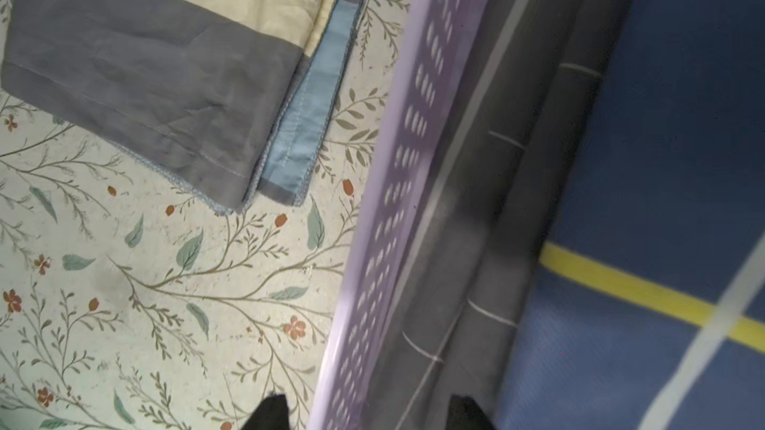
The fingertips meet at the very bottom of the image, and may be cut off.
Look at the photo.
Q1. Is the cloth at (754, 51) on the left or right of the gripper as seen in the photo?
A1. right

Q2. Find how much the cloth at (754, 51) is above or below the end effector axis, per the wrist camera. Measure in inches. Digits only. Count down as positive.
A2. -3

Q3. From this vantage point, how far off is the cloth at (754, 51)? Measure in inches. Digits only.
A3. 5

